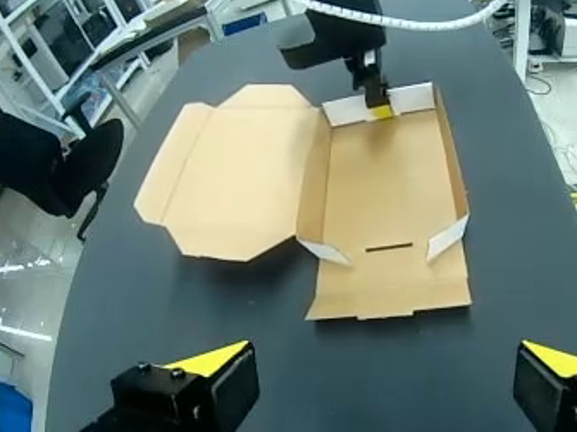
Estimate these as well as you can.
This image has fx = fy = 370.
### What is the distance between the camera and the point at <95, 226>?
58.7 cm

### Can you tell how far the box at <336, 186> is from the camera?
40.6 cm

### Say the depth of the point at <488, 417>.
21.5 cm

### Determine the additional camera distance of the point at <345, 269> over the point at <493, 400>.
12.0 cm

